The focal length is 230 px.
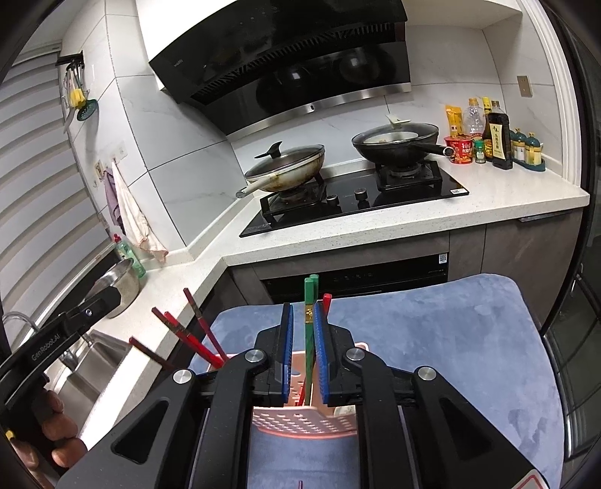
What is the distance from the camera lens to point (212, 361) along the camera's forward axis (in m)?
0.249

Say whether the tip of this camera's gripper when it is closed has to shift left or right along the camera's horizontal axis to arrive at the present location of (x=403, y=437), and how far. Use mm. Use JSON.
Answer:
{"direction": "right", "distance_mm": 25}

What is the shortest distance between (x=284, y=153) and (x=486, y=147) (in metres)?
0.839

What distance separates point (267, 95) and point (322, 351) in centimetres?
101.3

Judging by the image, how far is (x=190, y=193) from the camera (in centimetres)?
79.6

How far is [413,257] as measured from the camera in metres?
0.593

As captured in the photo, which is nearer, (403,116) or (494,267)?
(494,267)

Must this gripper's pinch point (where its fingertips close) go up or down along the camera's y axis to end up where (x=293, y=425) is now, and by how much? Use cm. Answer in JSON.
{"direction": "down", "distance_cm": 16.8}

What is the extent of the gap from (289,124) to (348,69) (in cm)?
40.0

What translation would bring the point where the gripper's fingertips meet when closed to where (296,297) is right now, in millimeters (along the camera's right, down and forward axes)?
(-19, 112, 643)

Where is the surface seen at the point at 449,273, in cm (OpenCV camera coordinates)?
(44.2, 6.2, 59.9)

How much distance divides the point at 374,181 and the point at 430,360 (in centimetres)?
69.8

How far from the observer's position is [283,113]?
89.1cm

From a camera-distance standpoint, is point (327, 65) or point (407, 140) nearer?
point (407, 140)

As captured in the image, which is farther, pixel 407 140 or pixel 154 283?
pixel 154 283

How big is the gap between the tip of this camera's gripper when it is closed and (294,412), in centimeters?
12.6

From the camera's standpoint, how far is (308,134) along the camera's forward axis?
1.000 meters

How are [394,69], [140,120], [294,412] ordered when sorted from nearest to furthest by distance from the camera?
[294,412] < [140,120] < [394,69]

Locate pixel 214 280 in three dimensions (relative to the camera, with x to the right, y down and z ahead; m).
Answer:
(-0.264, 0.084, 0.667)

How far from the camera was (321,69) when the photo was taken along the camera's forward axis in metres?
0.695

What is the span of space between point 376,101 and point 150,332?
3.914ft

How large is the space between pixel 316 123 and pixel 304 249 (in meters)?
0.674

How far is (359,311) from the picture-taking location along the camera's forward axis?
429mm

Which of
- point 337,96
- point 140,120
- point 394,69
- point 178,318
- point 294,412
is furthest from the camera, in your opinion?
point 337,96

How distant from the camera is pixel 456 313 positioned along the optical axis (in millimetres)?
334

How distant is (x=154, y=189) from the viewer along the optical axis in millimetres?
639

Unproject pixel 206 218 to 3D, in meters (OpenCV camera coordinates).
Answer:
(-0.382, -0.137, 0.874)
